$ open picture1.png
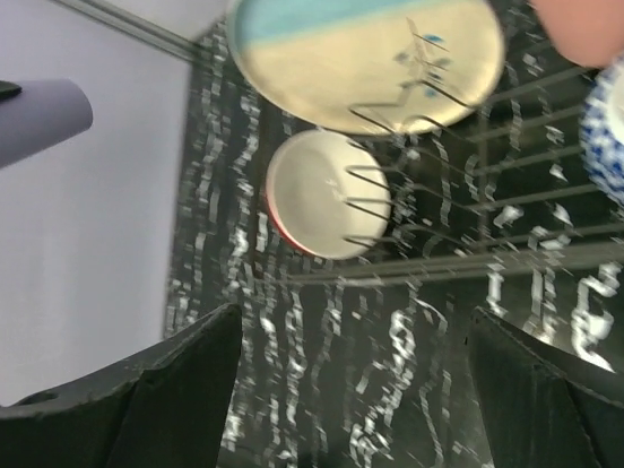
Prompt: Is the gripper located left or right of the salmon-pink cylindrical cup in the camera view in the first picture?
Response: Left

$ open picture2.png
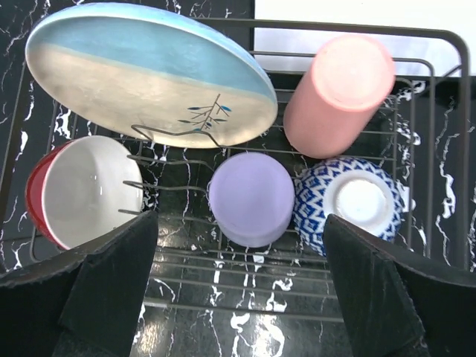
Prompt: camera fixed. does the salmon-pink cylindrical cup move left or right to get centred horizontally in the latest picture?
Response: Left

